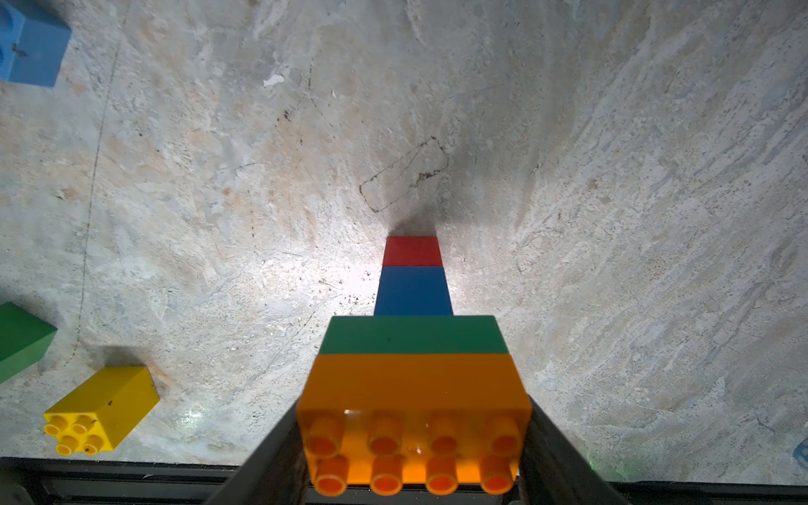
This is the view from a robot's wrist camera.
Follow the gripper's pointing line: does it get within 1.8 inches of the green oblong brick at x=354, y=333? yes
